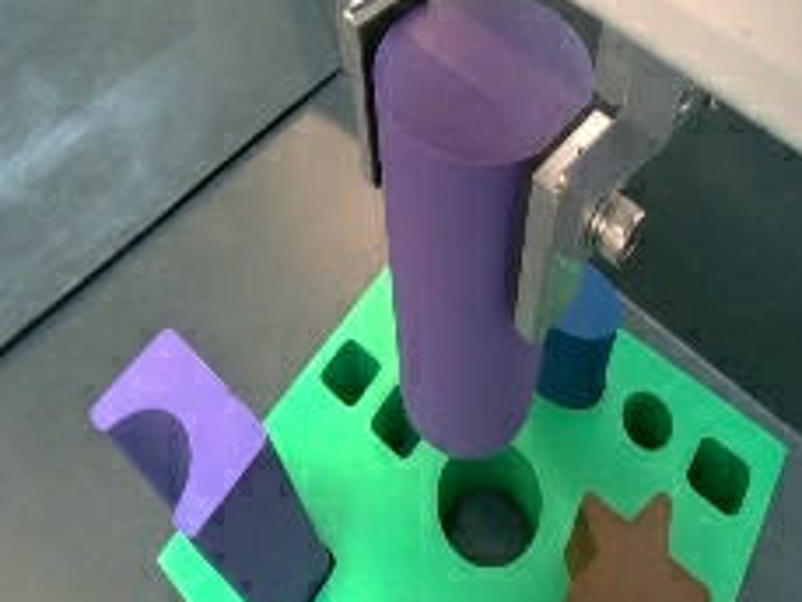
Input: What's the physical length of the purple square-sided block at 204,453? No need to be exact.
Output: 12 cm
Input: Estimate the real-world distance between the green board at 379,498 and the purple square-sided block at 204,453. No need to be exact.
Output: 11 cm
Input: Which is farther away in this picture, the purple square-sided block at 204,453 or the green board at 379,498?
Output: the green board
